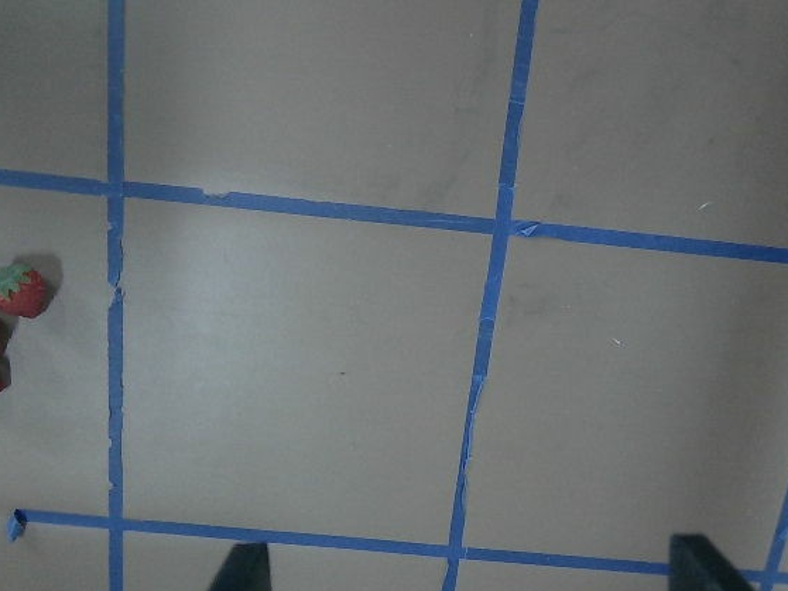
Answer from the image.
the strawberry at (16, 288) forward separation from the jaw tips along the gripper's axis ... 23.6cm.
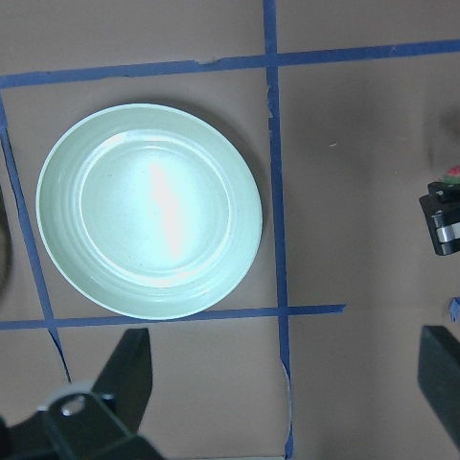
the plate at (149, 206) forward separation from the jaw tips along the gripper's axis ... 25.2cm.
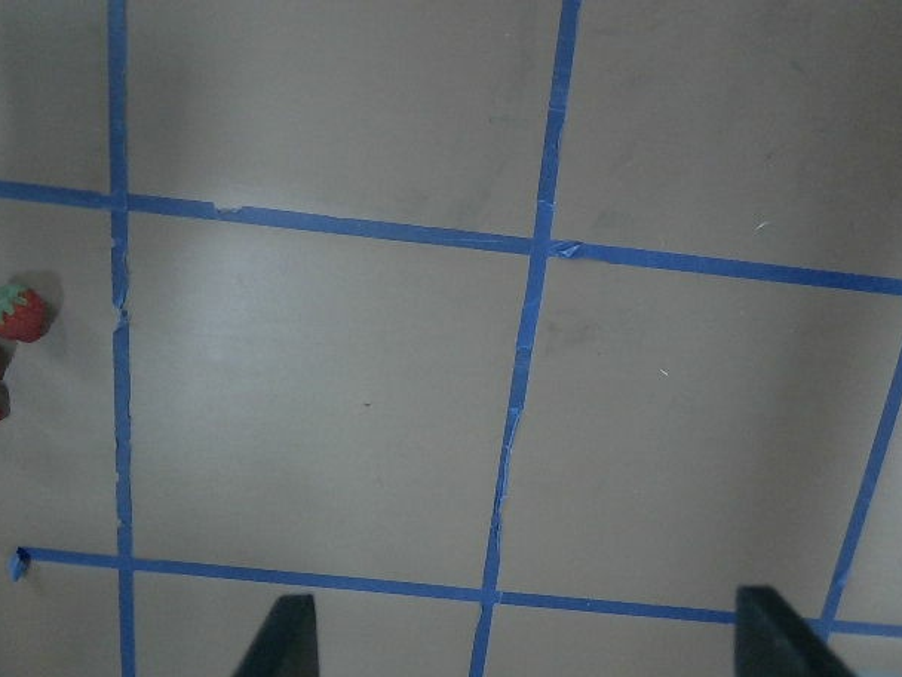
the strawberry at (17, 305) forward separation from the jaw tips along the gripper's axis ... 22.7cm.
